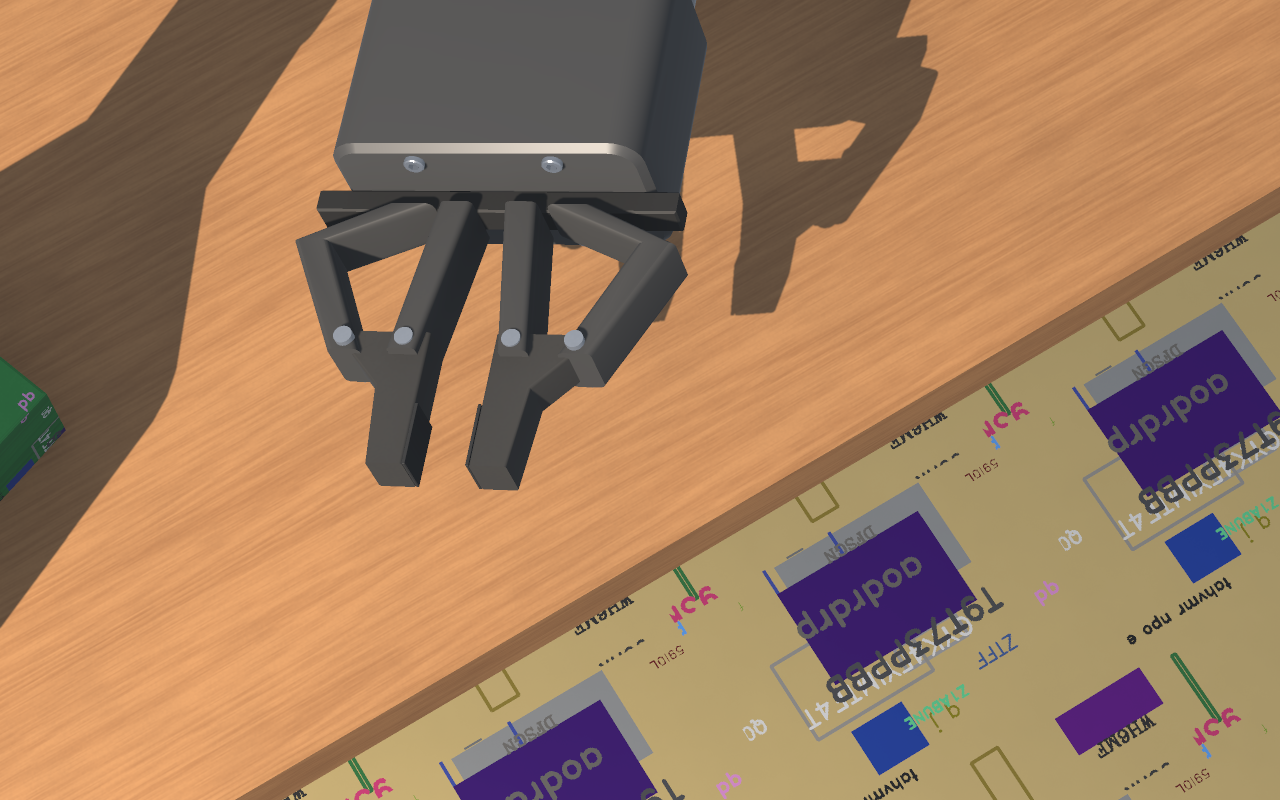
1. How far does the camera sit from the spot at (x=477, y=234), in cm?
73.3 cm
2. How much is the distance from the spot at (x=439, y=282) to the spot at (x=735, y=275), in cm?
12.9 cm
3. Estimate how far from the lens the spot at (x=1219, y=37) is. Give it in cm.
84.9 cm
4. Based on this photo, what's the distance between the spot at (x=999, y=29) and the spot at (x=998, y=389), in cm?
98.2 cm
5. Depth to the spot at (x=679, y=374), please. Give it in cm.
81.6 cm
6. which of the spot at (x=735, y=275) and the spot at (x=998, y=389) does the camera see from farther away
the spot at (x=998, y=389)
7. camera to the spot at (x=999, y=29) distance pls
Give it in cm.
85.0 cm
